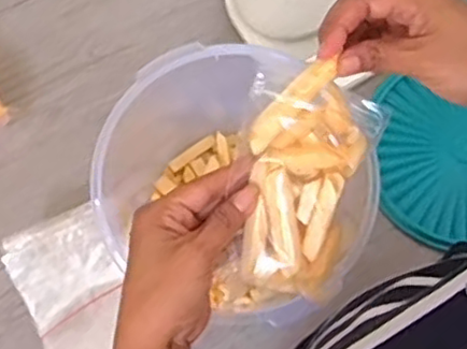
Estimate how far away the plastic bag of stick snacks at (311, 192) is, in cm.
45.4
